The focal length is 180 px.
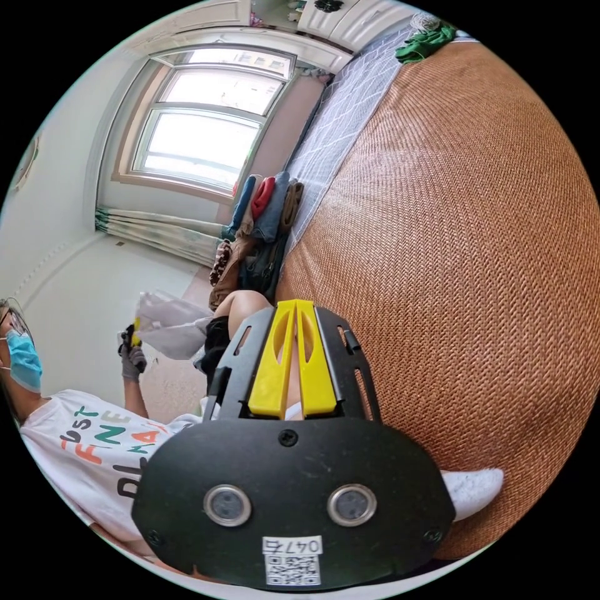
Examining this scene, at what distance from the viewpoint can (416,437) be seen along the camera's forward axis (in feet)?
0.52
